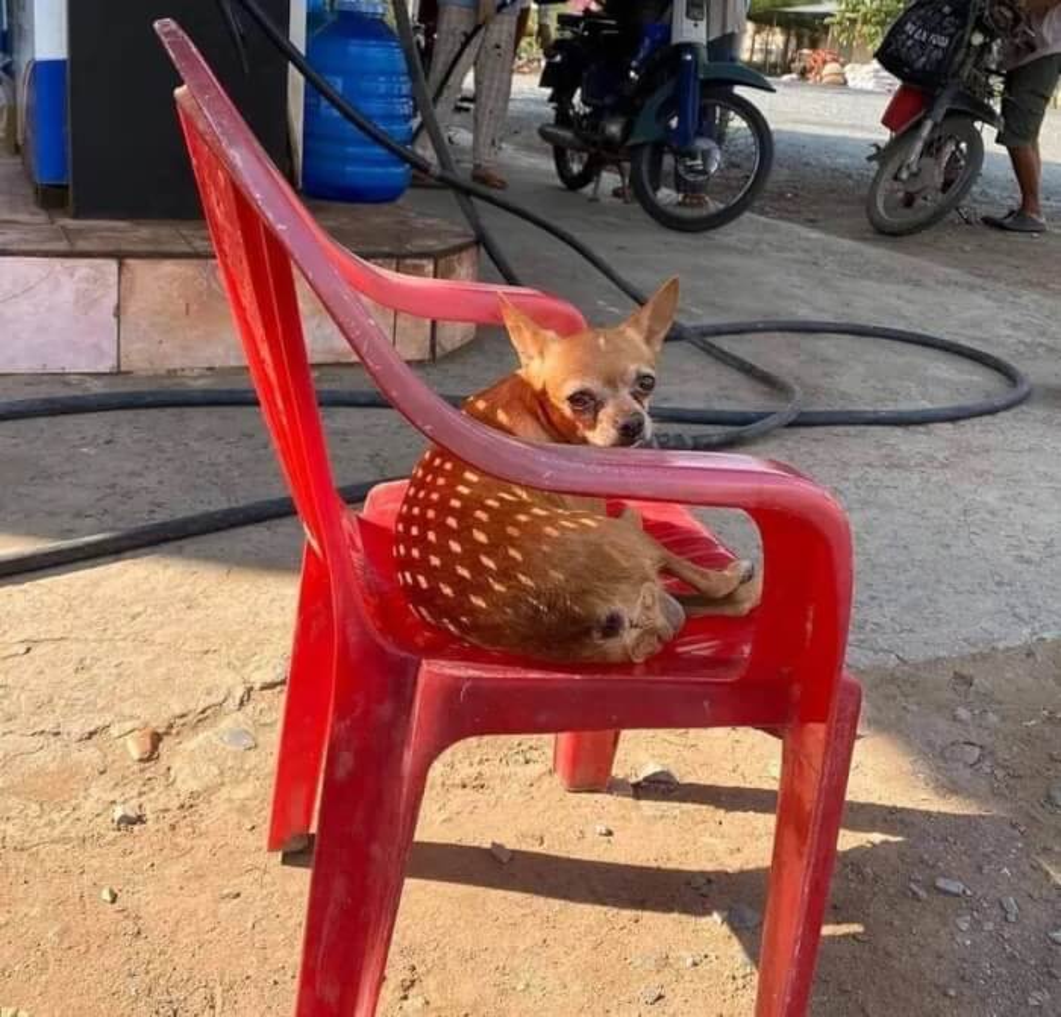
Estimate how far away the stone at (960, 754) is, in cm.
243.0
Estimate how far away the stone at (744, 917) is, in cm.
199.8
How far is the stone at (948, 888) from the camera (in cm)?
208.8
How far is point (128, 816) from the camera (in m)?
2.049
